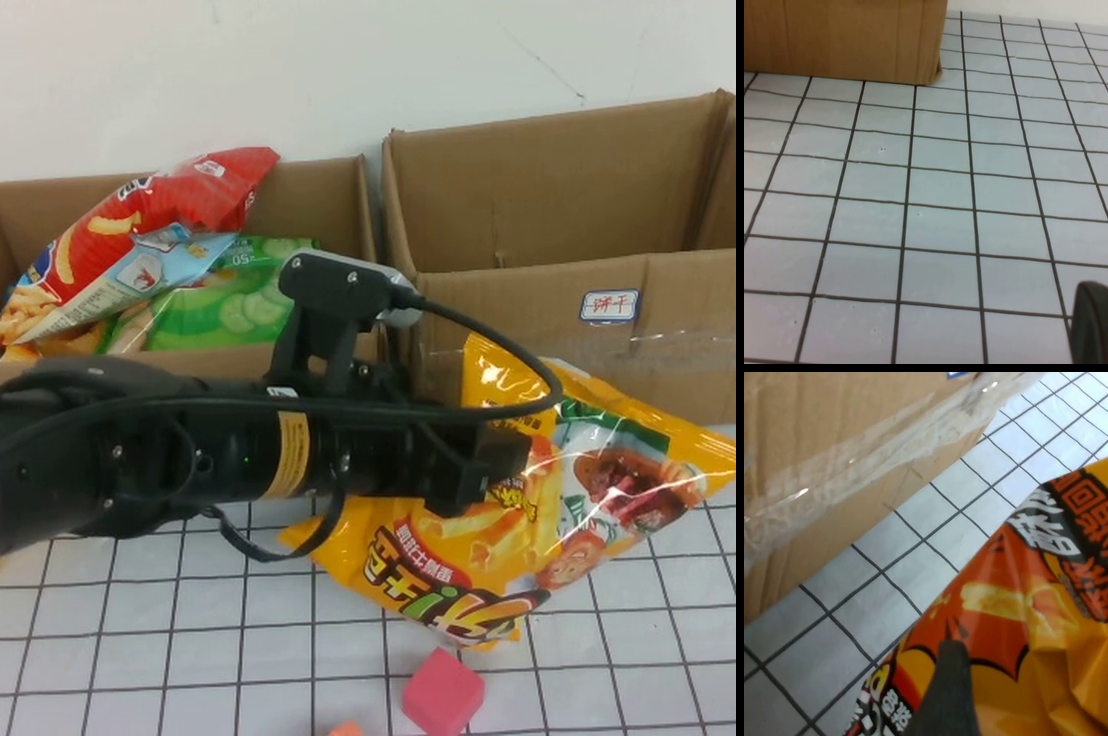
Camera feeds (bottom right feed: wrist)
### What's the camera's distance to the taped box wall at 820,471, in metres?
Around 0.160 m.

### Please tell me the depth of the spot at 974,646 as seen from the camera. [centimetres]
It's 12.4 cm away.

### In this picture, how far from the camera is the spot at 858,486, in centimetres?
Around 19.6 cm.

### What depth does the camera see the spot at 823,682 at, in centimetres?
24.7 cm or so.

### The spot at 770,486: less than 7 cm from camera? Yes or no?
No.

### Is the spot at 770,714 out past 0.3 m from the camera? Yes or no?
No.

